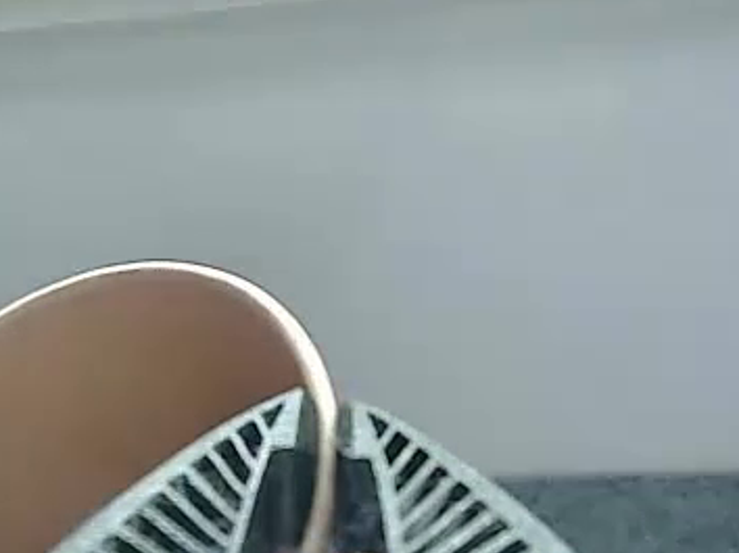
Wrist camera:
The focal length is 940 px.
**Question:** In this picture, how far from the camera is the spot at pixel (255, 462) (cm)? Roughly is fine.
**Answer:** ~11 cm

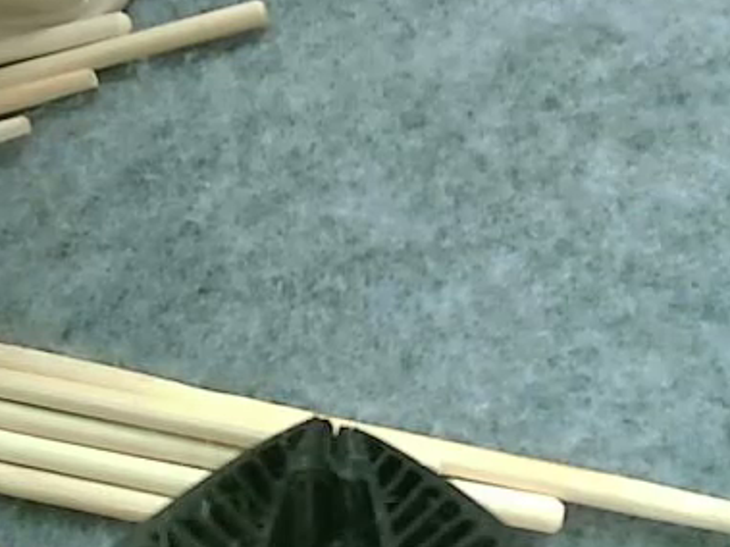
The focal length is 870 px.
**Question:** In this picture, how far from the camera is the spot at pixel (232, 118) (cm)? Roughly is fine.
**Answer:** ~19 cm

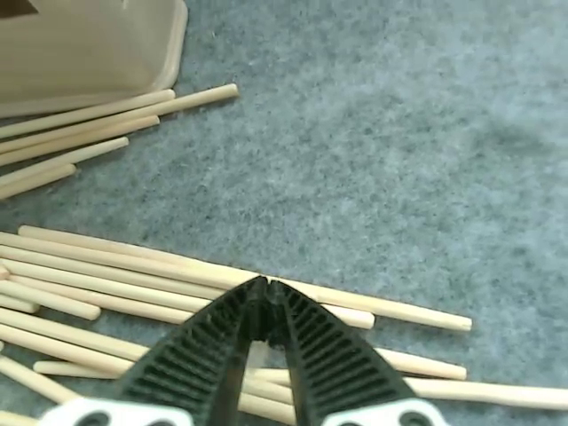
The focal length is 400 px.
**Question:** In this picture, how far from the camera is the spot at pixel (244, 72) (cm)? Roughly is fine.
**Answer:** ~20 cm

